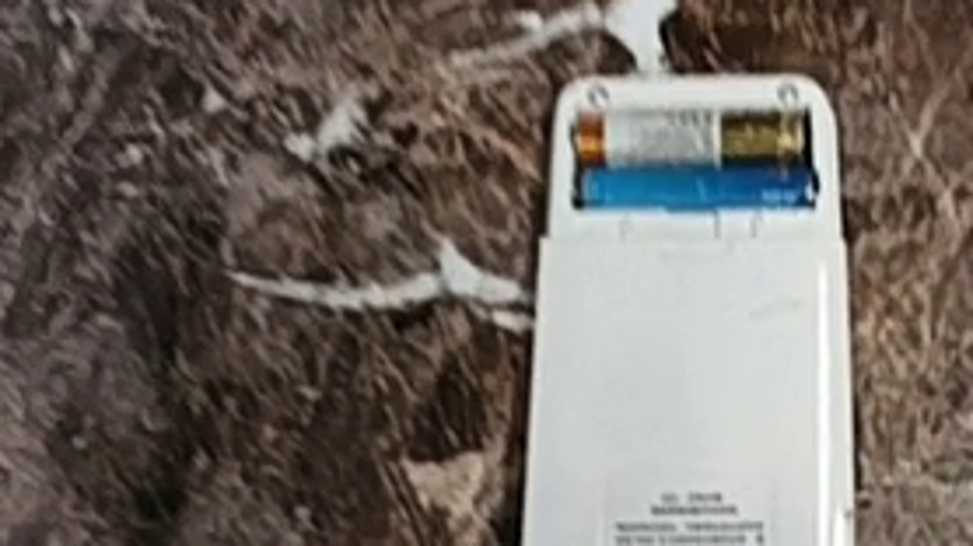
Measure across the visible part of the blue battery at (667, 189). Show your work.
Real size ≈ 4.4 cm
Edges: (579, 189), (817, 189)
Apparent size = 817 − 579 = 238 px
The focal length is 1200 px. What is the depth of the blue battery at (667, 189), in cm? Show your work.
Distance = focal length × real size / apparent size = 1200 × 4.4 / 238 = 22.2 cm
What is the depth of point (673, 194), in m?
0.218
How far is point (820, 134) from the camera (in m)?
0.221
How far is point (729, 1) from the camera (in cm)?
25.0
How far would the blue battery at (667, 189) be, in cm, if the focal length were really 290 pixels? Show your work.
Distance = focal length × real size / apparent size = 290 × 4.4 / 238 = 5.4 cm
